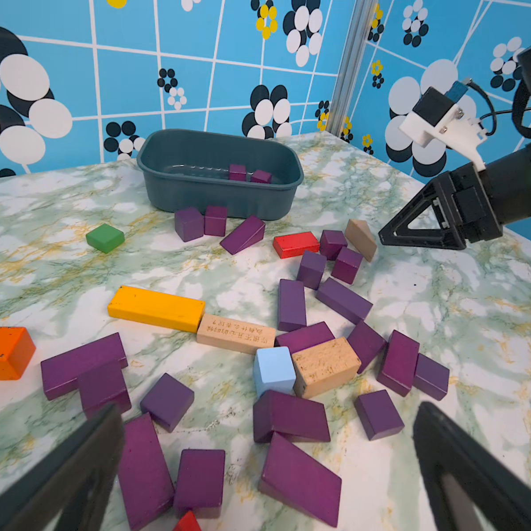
Does the light-blue cube fit in 17mm of space side to side?
=> No.
i need the depth for the long purple brick @ (143,469)
In mm, please.
=> 202mm.
